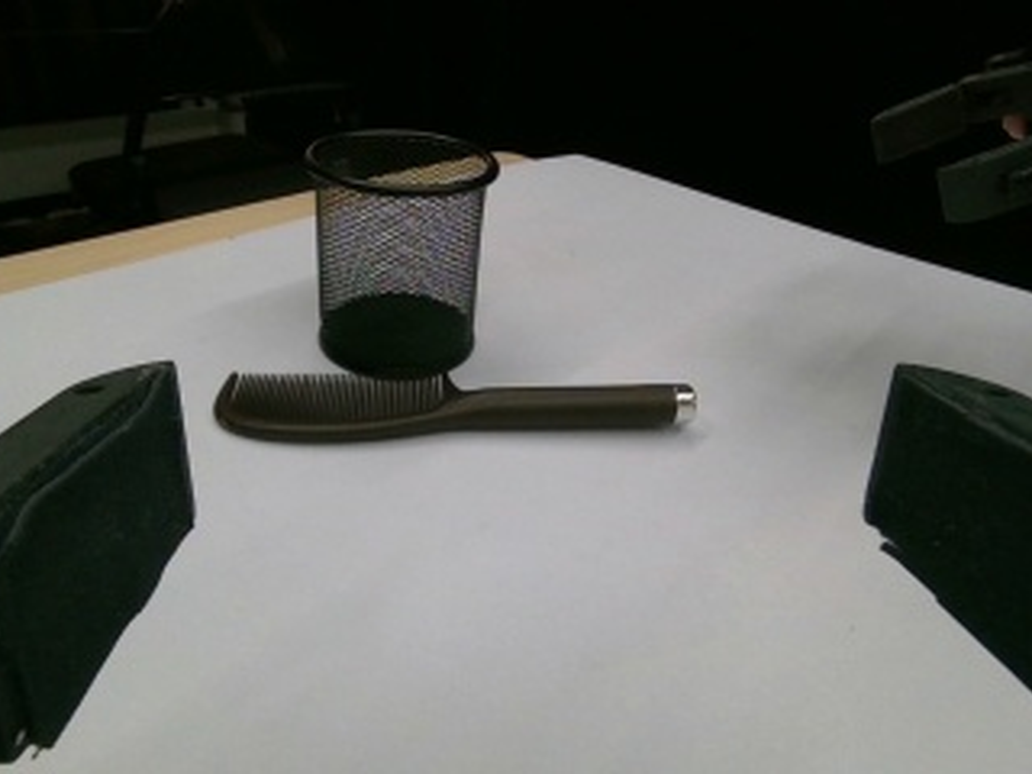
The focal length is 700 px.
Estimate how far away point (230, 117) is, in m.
1.561
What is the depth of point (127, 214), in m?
1.063
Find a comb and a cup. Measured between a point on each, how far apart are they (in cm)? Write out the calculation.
Comb: pixel (275, 407), depth ≈ 31.6 cm
Cup: pixel (414, 237), depth ≈ 30.9 cm
Difference across the image ≈ 9.9 cm
Depth difference = 31.6 − 30.9 = 0.7 cm
Distance = √(difference across the image² + depth difference²) = √(9.9² + 0.7²) = 9.9 cm
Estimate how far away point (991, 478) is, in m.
0.077
